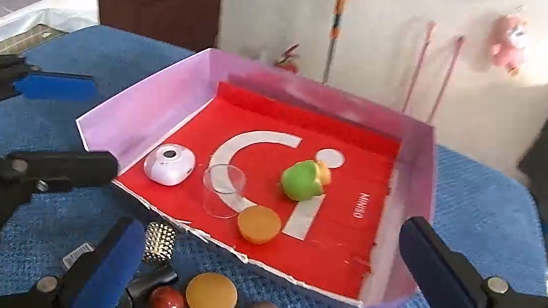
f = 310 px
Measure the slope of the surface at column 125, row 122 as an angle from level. 83 deg
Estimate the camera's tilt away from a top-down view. 49 deg
